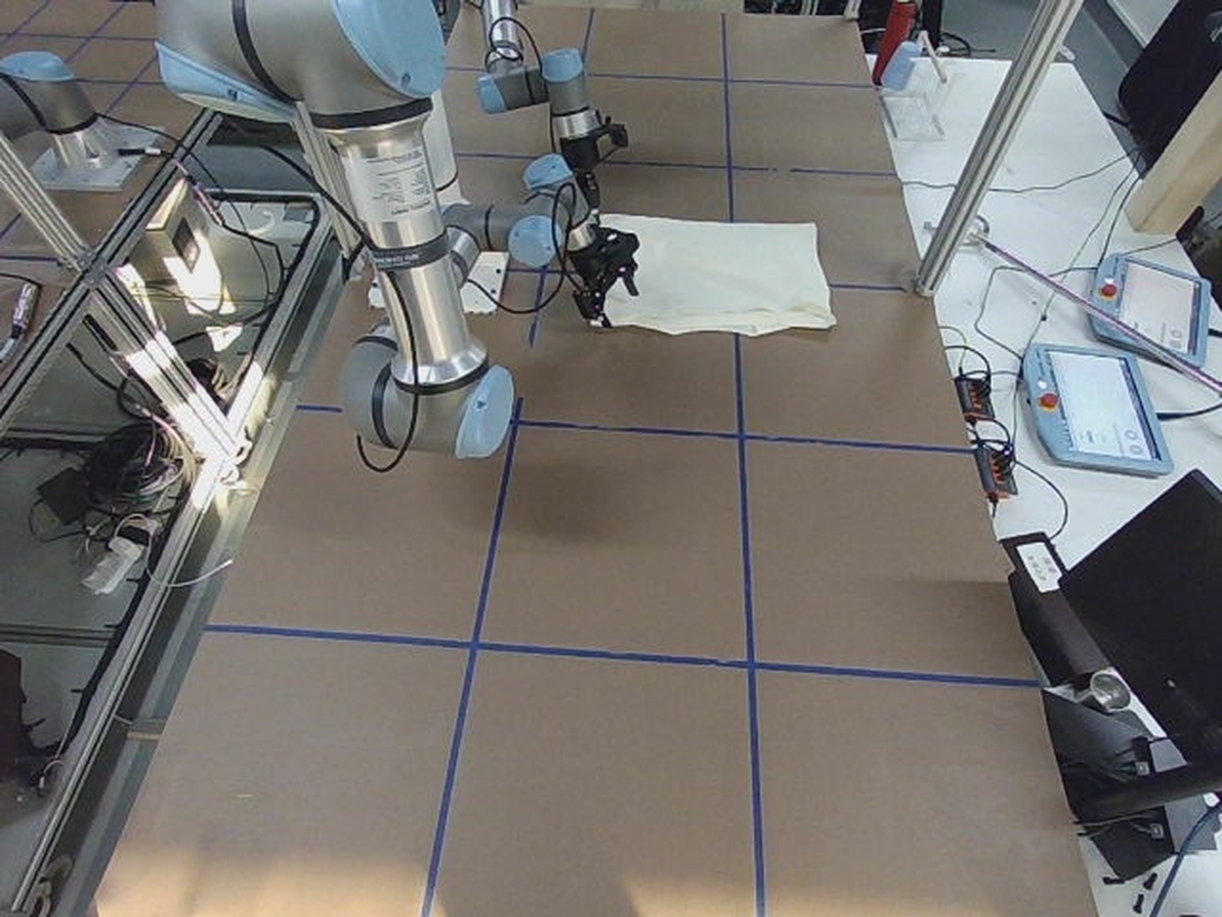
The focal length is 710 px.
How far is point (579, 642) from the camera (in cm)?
102.4
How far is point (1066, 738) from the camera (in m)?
1.000
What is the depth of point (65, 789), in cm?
157.2
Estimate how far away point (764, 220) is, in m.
1.570
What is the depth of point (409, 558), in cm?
109.6
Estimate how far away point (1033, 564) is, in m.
1.135
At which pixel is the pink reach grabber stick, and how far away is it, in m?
(980, 237), 1.685 m
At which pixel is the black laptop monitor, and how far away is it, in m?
(1148, 598), 0.866 m
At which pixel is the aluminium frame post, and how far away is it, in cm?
(1043, 37), 102.1 cm
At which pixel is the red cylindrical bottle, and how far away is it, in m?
(898, 29), 1.981 m
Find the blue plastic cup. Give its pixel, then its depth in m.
(898, 65), 1.947 m
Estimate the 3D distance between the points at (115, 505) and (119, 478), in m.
0.077
